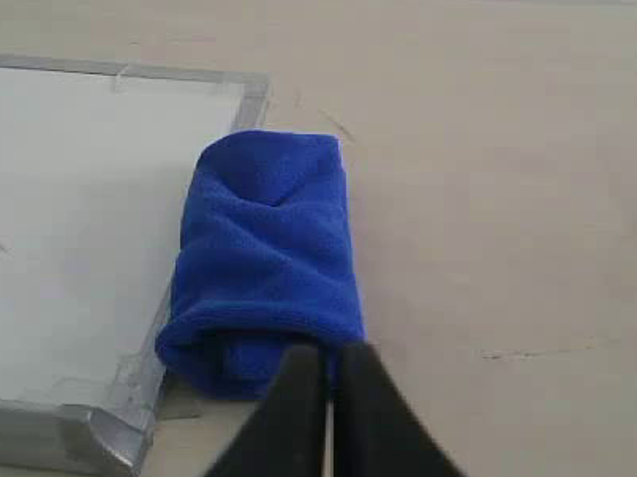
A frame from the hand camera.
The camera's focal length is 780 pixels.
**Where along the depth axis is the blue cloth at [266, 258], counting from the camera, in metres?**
Roughly 0.335 metres.

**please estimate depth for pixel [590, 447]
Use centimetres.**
Roughly 31.6 centimetres.

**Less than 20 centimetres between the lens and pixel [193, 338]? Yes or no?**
No.

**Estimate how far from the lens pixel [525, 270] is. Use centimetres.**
Roughly 39.2 centimetres.

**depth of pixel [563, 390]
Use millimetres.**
Roughly 336 millimetres.

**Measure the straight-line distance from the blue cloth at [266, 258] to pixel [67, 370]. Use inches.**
Roughly 3.8 inches.

